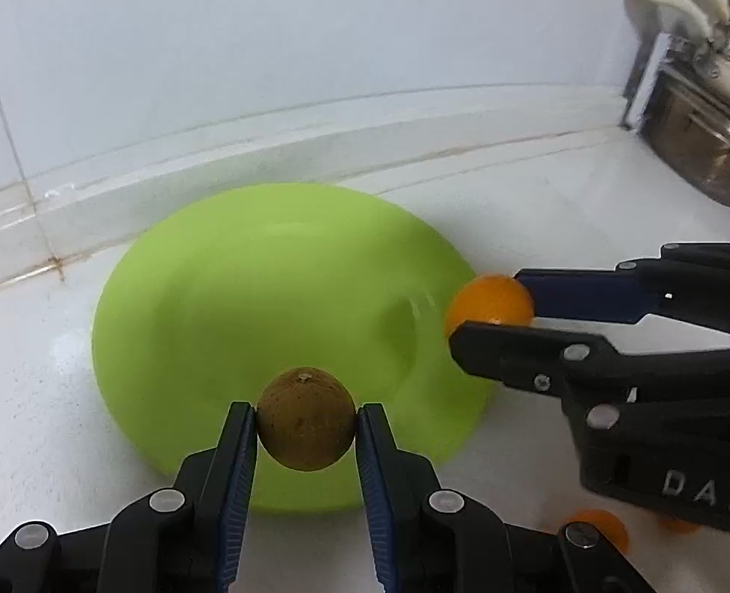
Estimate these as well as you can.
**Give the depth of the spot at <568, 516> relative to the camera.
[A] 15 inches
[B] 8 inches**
[B]

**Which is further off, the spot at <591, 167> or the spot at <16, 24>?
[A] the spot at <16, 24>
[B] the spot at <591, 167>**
[B]

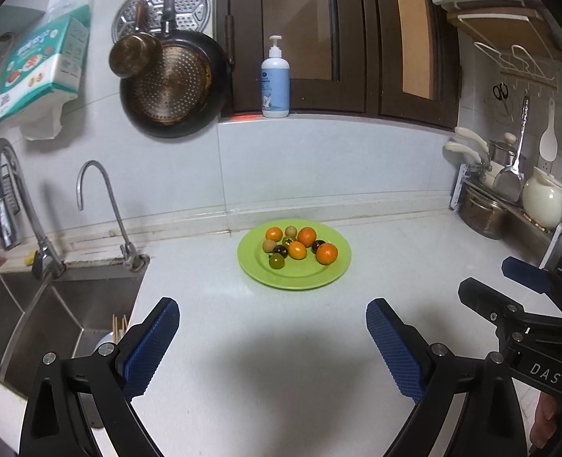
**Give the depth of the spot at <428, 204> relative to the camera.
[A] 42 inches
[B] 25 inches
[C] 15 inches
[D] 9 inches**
[B]

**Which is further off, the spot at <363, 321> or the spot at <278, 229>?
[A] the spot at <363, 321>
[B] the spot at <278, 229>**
[B]

